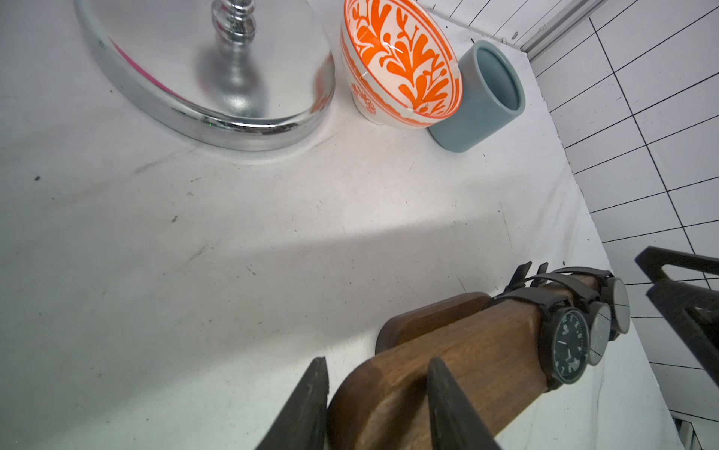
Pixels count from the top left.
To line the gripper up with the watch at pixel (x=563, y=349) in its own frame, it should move 106mm to the right and 33mm down.
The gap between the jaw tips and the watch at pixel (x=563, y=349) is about 117mm.
